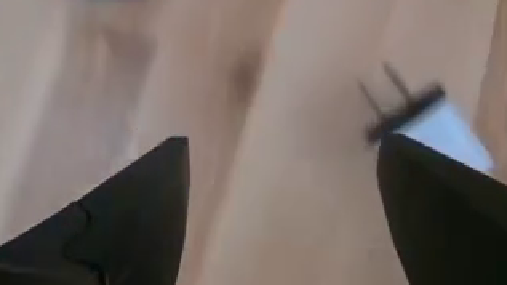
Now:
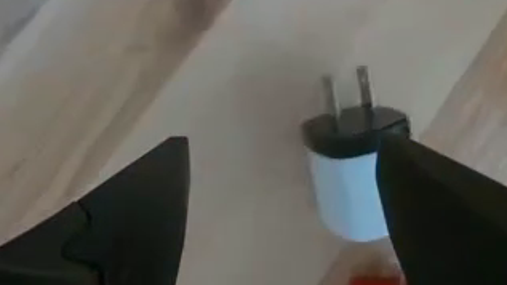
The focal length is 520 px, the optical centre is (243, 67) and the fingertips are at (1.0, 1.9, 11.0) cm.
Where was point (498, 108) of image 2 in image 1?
out of view
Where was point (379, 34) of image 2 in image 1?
[396, 36]
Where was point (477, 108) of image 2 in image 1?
out of view
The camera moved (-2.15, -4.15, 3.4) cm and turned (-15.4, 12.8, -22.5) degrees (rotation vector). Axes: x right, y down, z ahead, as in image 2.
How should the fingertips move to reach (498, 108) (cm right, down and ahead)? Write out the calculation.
In image 1: out of view, so can't triangulate
Depth by eye ≈ 20.7 cm
Right of the camera = (x - centre x) · depth / focal length = (498 - 243) · 20.7 / 520 = 10.2 cm
Down from the camera = (y - centre y) · depth / focal length = (108 - 67) · 20.7 / 520 = 1.6 cm
Offset = (right, down, depth) - fingertips = (10.2, 1.6, 20.7) - (1.0, 1.9, 11.0) = (9.2, -0.3, 9.7) cm
Between the fingers? no
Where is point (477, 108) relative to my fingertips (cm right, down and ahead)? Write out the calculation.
In image 1: out of view, so can't triangulate
Depth by eye ≈ 20.4 cm
Right of the camera = (x - centre x) · depth / focal length = (477 - 243) · 20.4 / 520 = 9.2 cm
Down from the camera = (y - centre y) · depth / focal length = (108 - 67) · 20.4 / 520 = 1.6 cm
Offset = (right, down, depth) - fingertips = (9.2, 1.6, 20.4) - (1.0, 1.9, 11.0) = (8.2, -0.3, 9.4) cm
Between the fingers? no
